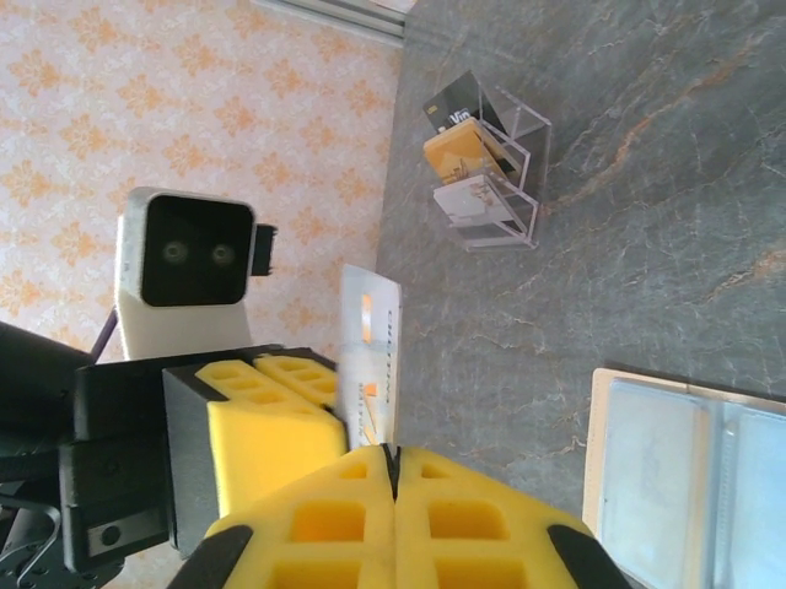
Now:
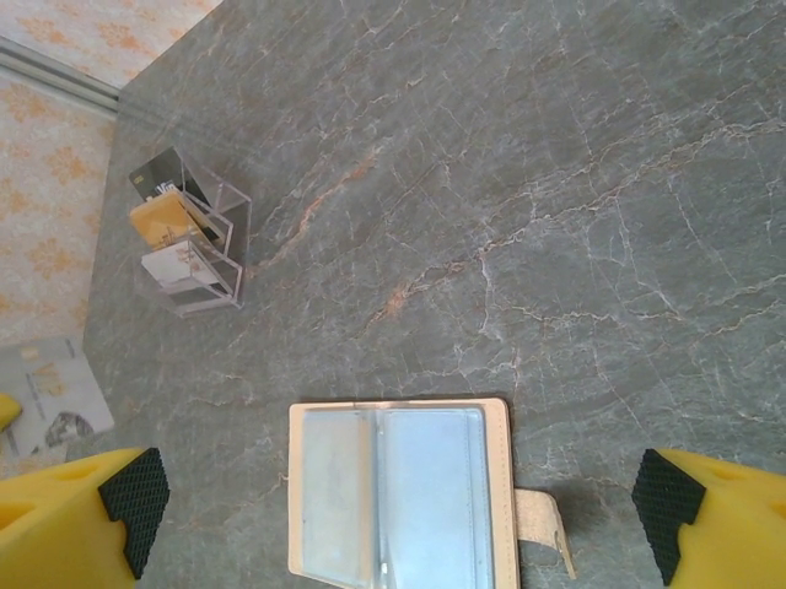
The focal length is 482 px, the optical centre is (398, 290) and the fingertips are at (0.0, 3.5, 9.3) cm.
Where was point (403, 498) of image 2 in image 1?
[761, 524]
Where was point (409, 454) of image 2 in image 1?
[781, 476]
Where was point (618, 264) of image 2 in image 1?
out of view
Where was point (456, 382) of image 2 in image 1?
out of view
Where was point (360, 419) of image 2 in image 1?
[698, 408]
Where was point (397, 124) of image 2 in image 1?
out of view
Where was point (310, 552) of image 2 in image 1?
[611, 536]
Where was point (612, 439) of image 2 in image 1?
out of view
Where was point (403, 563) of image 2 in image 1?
out of view
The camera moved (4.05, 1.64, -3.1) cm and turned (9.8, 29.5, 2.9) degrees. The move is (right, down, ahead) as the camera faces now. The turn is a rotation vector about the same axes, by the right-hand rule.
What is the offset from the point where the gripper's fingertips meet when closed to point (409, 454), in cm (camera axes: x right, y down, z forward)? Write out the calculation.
Match in image 1: (781, 476)
Lens distortion: small
With the camera's turn undone = (781, 476) rotated by (-9.8, -29.5, -2.9) degrees = (495, 513)
Shift in x = 495 - 409 = 86 px
Pixels from centre = 495 - 398 = 97 px
Depth = (focal length * move right - pixels from centre * move ahead) / shift = (482 * 4.05 - 97 * (-3.1)) / 86 = (1952.1 - (-300.7)) / 86 = 2252.8 / 86 = 26.2 cm
Right of the camera = (x - centre x) * depth / focal length = (409 - 398) * 26.2 / 482 = 0.6 cm
Down from the camera = (y - centre y) * depth / focal length = (454 - 290) * 26.2 / 482 = 8.9 cm
Offset = (right, down, depth) - fingertips = (0.6, 8.9, 26.2) - (0.0, 3.5, 9.3) = (0.6, 5.4, 16.9) cm
Between the fingers? no
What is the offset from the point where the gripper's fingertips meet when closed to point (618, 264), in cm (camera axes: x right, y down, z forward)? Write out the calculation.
Match in image 1: out of view, so can't triangulate
Depth by eye: about 20.8 cm
Right of the camera = (x - centre x) * depth / focal length = (618 - 398) * 20.8 / 482 = 9.5 cm
Down from the camera = (y - centre y) * depth / focal length = (264 - 290) * 20.8 / 482 = -1.1 cm
Offset = (right, down, depth) - fingertips = (9.5, -1.1, 20.8) - (0.0, 3.5, 9.3) = (9.5, -4.6, 11.5) cm
Between the fingers? no
